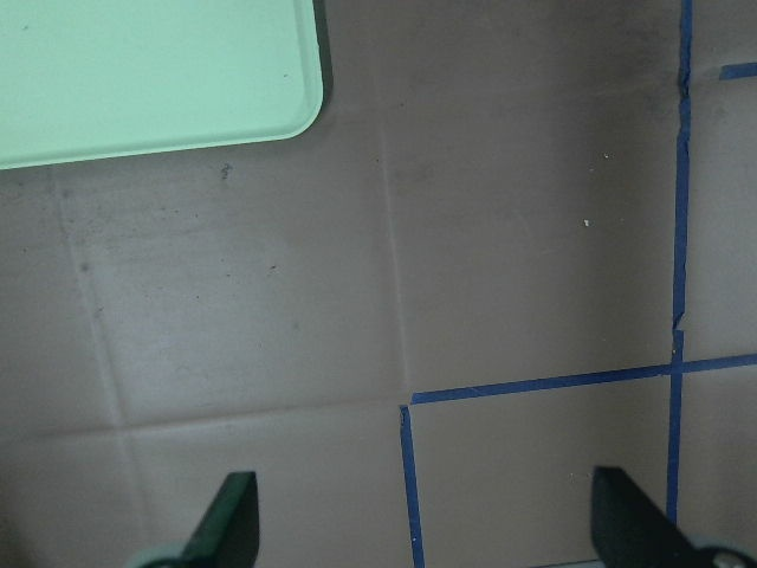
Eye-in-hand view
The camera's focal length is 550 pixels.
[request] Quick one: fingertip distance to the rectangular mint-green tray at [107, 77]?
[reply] Approximately 375 mm.
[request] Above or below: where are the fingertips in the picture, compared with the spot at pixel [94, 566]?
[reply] Above.
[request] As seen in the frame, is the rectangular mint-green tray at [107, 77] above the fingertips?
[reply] Yes.
